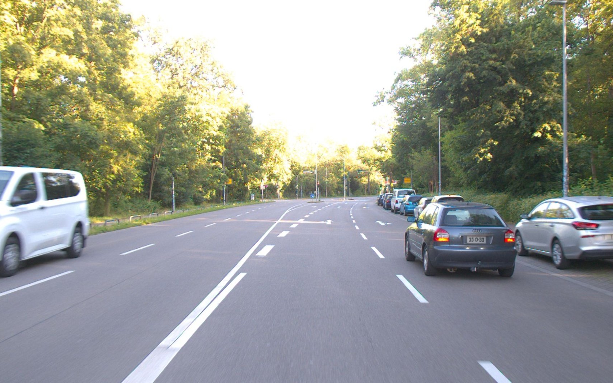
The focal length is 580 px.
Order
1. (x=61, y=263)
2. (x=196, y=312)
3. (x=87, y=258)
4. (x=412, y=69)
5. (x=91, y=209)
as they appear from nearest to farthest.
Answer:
(x=196, y=312) < (x=61, y=263) < (x=87, y=258) < (x=91, y=209) < (x=412, y=69)

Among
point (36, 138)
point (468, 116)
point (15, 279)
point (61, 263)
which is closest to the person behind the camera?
point (15, 279)

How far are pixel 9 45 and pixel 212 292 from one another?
776 inches

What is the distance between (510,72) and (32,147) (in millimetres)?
20929

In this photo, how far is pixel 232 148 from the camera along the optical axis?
259 feet

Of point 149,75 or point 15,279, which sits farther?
point 149,75

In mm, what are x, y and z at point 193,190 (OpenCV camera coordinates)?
(-12403, -141, 64411)

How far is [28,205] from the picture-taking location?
37.1ft

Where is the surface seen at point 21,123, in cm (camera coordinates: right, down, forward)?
(-1233, -281, 2566)

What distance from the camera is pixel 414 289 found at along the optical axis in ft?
30.7

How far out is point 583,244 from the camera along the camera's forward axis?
11.5m

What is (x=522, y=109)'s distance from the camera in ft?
89.1

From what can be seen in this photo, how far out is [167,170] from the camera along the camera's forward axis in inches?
1795

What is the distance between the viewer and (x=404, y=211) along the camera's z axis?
4384 cm

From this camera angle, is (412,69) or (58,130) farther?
(412,69)

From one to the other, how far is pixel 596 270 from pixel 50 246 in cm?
1115

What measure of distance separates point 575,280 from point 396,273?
130 inches

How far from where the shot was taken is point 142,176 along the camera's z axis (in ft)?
145

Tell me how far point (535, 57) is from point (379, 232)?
1145 centimetres

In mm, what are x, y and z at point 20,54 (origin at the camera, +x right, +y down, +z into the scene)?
(-11989, -5486, 24890)

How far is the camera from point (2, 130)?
22127 mm

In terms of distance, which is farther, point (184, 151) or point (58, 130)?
point (184, 151)

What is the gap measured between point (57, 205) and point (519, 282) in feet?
30.7
